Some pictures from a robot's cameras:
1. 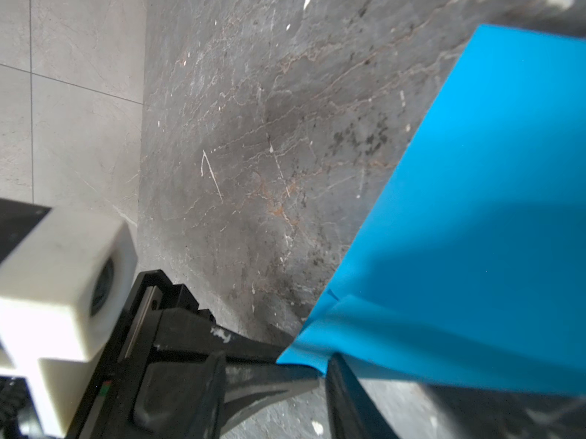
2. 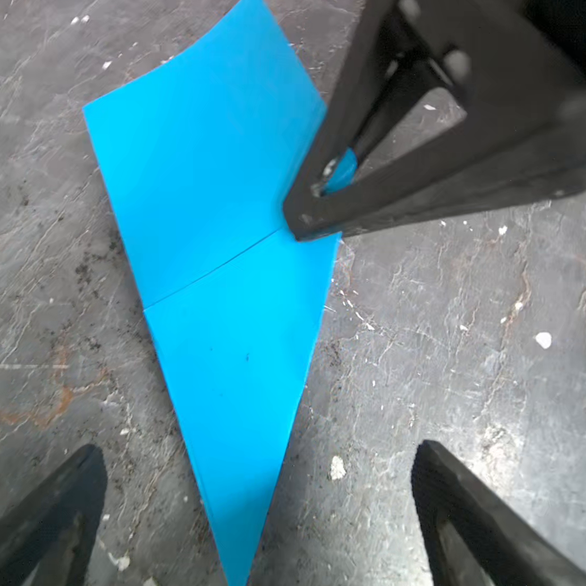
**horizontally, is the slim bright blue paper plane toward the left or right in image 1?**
right

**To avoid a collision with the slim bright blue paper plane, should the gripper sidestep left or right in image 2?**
right

